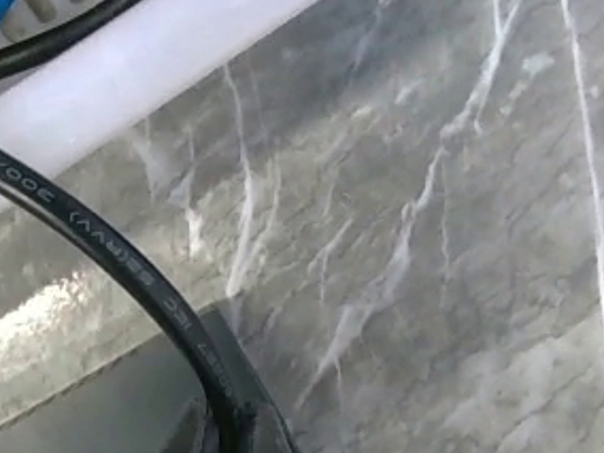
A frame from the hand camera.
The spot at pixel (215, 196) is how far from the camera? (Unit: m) Approx. 0.228 m.
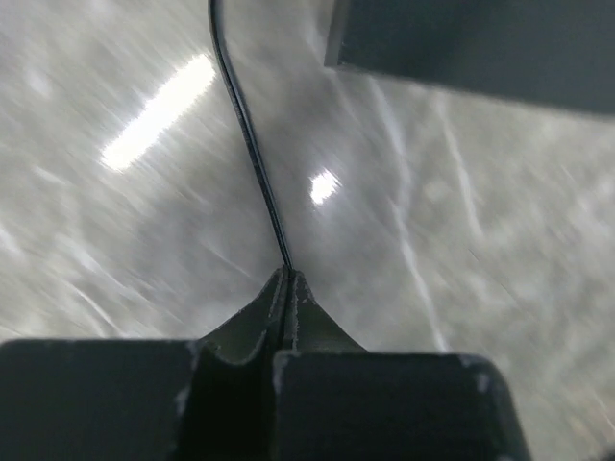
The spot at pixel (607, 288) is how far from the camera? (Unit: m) Approx. 0.179 m.
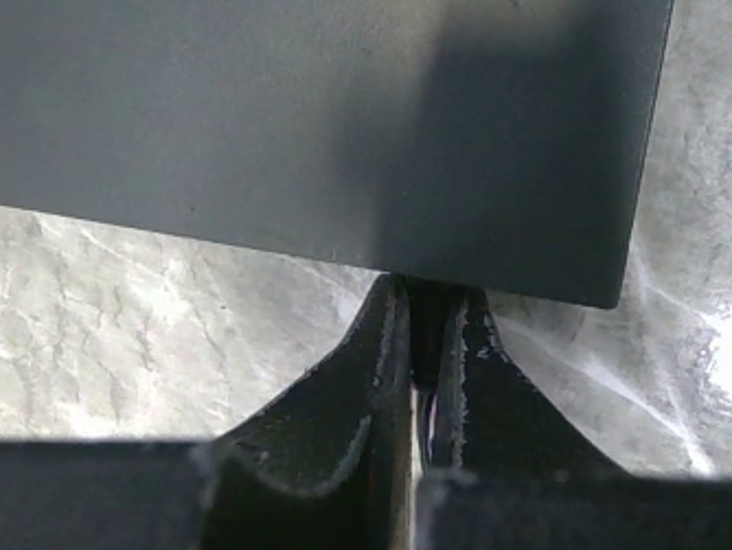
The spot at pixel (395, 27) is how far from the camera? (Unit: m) Approx. 0.114 m.
